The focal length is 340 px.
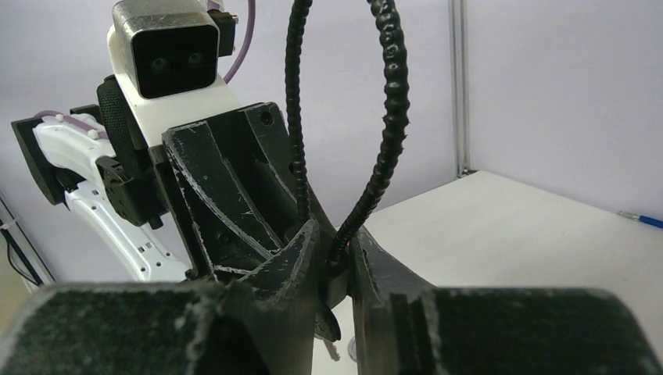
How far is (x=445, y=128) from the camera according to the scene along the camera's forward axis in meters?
0.955

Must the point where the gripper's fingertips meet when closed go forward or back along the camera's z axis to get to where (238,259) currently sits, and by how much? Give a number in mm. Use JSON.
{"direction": "forward", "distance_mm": 31}

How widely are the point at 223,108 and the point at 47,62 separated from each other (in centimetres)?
58.1

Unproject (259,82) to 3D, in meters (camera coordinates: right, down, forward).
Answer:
(-0.158, -0.223, 0.712)

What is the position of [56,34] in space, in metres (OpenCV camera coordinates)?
(-0.461, -0.254, 0.552)

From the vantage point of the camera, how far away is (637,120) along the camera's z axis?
0.588 m

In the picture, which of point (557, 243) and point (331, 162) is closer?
point (557, 243)

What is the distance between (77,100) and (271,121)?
596 millimetres

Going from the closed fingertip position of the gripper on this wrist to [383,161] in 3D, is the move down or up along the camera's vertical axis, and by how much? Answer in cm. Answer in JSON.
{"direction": "up", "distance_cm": 2.6}

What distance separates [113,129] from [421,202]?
0.707 meters

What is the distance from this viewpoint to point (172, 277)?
1.394 feet

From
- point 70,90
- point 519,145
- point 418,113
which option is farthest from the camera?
point 418,113

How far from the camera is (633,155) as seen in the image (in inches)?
24.04

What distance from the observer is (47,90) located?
0.568 metres

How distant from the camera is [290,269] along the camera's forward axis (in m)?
0.090

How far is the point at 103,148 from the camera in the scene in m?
0.332

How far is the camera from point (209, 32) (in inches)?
6.46

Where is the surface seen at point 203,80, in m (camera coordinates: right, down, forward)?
(-0.073, -0.060, 0.186)

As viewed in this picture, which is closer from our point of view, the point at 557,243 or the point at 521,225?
the point at 557,243

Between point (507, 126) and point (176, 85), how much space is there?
33.12 inches

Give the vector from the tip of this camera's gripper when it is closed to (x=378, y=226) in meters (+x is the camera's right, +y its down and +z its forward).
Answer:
(0.102, 0.069, 0.617)

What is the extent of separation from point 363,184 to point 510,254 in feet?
1.315

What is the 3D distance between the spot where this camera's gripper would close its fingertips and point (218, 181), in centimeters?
6.0

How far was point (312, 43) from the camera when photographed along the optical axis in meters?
0.728

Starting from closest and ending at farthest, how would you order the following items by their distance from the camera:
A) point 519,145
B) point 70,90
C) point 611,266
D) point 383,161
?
1. point 383,161
2. point 611,266
3. point 70,90
4. point 519,145

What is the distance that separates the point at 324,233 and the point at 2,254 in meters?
0.749

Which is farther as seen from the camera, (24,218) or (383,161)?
(24,218)
